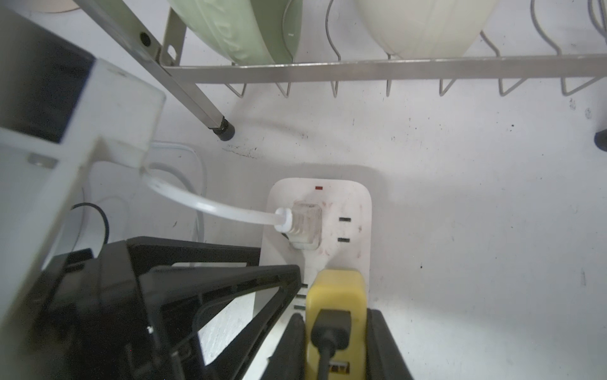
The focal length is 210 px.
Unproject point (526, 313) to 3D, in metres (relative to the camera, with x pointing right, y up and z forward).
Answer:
(0.152, -0.078, 0.149)

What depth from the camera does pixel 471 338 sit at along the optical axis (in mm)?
150

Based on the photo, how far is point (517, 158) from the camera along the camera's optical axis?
0.558 ft

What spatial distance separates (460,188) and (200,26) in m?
0.200

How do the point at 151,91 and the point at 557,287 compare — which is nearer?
the point at 151,91

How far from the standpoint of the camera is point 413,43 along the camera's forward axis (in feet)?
0.336

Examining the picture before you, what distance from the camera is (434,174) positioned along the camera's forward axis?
17.4 cm

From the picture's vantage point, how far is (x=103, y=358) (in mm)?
70

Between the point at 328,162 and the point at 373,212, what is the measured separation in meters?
0.055

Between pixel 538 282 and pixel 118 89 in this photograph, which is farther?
pixel 538 282

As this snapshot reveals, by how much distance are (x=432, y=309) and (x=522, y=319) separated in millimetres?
60

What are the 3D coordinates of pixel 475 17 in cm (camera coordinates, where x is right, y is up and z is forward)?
(6.6, 6.6, 8.5)

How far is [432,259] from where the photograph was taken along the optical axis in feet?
0.533

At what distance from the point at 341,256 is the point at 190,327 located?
89mm

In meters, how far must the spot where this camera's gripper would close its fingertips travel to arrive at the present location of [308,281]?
0.049

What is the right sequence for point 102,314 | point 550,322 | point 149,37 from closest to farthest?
point 102,314
point 149,37
point 550,322

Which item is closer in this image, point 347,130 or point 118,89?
point 118,89

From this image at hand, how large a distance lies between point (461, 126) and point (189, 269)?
218 mm

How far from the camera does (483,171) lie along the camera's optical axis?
0.171 metres

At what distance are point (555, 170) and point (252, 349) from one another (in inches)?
9.73

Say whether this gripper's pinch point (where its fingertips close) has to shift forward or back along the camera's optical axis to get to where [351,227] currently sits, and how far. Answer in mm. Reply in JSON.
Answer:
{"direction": "forward", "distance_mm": 48}

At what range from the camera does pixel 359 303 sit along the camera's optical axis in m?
0.074

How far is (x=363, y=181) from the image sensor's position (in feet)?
0.589

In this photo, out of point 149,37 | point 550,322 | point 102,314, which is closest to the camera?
point 102,314

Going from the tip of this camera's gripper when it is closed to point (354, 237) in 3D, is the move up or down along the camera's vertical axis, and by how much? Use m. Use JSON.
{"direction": "up", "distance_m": 0.025}

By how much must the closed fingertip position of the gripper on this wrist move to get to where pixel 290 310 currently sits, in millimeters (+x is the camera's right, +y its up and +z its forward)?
(-19, -22, 51)

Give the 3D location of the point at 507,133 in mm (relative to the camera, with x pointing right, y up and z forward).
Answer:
(162, 47, 175)
